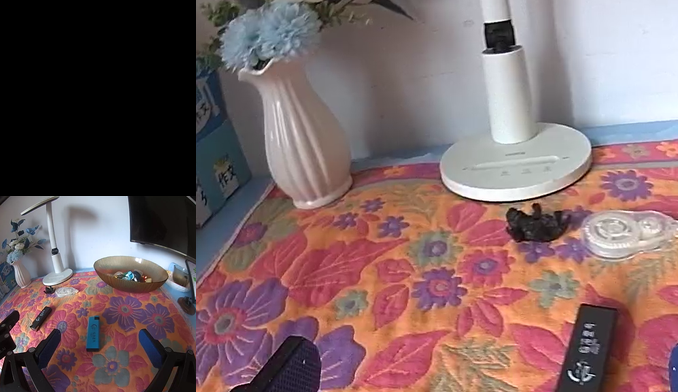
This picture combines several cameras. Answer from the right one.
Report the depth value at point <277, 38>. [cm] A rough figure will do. 35 cm
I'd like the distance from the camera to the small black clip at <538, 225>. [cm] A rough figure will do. 31 cm
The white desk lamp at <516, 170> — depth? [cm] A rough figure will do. 39 cm
